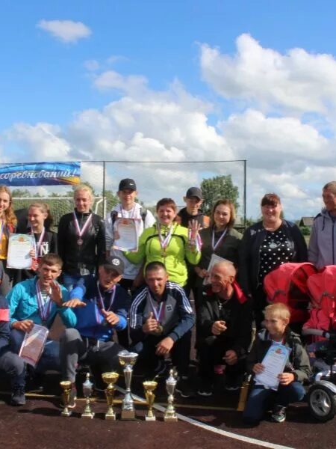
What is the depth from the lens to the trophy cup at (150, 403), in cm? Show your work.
Edges: (150, 380), (150, 421)
True size across the line of sight: about 36.6 cm
Apparent size = 421 - 380 = 41 px
Focal length: about 490 px
Distance = focal length * true size / apparent size = 490 * 36.6 / 41 = 437.4 cm
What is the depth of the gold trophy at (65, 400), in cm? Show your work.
Edges: (66, 380), (66, 416)
True size across the line of sight: about 32.2 cm
Apparent size = 416 - 380 = 36 px
Distance = focal length * true size / apparent size = 490 * 32.2 / 36 = 438.3 cm
